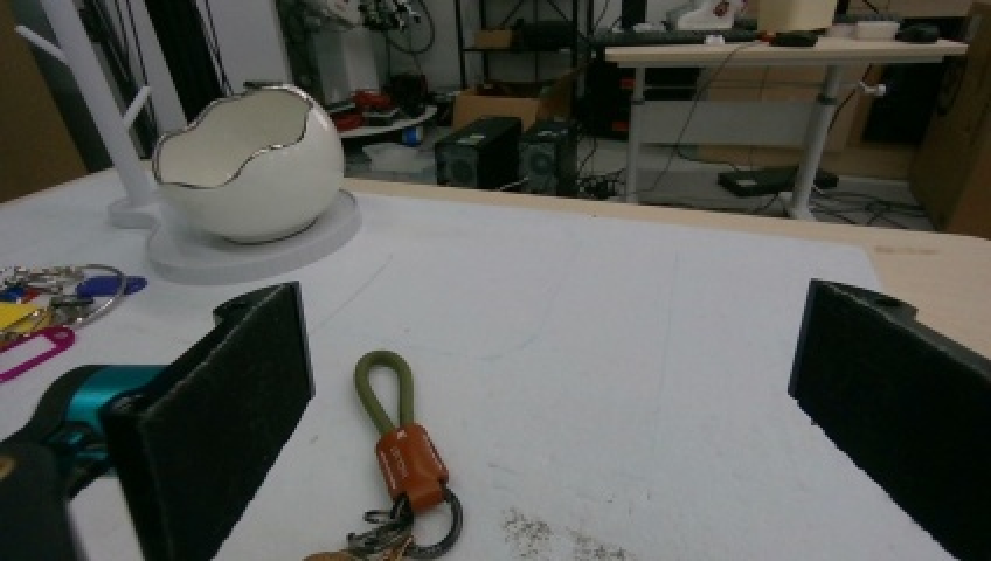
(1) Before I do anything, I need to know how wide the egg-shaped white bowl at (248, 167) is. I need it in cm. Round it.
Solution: ~13 cm
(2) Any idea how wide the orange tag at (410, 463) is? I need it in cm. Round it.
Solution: ~2 cm
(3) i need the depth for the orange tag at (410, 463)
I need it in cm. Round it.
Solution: ~21 cm
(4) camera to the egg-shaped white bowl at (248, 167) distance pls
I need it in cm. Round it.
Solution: ~34 cm
